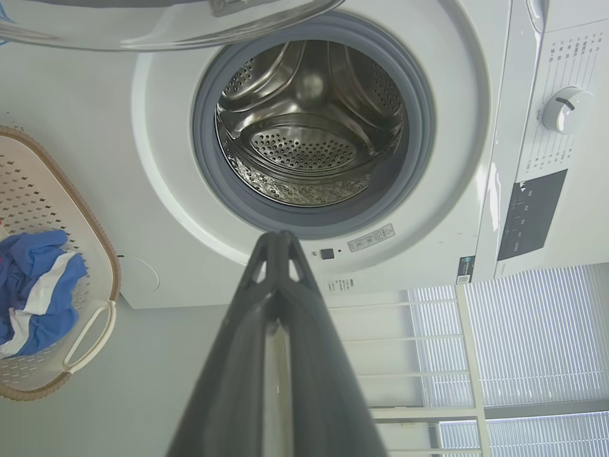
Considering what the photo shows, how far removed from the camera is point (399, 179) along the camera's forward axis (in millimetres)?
480

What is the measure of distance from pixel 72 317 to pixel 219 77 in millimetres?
392

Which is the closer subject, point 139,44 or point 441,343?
point 139,44

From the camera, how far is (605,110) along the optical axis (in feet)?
1.340

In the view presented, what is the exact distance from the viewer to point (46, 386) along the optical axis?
1.169ft

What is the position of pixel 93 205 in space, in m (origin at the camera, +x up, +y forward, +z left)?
(0.038, 0.509, 0.360)

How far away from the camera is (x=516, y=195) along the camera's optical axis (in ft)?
1.584

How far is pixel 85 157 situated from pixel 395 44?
471 mm

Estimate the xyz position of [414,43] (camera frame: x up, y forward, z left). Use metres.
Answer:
(0.227, 0.376, -0.135)

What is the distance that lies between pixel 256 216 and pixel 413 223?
0.266 meters

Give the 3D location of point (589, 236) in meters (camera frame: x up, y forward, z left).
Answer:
(-0.014, 0.535, -0.489)

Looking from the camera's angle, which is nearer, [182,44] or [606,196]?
[182,44]

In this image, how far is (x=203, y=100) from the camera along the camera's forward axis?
1.372ft

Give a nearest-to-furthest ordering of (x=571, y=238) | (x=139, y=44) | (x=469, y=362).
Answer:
(x=139, y=44)
(x=571, y=238)
(x=469, y=362)

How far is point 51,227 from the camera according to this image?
1.478 ft

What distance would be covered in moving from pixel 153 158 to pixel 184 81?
132 mm

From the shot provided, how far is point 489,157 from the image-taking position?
0.447 m

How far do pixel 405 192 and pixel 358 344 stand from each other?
166.7 centimetres

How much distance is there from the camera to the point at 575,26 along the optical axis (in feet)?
1.158

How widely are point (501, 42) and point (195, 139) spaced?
0.416 metres

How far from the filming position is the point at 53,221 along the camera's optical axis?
446 millimetres

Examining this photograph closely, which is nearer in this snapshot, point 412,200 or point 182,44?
point 182,44

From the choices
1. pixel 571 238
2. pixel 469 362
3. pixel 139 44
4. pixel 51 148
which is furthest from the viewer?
pixel 469 362
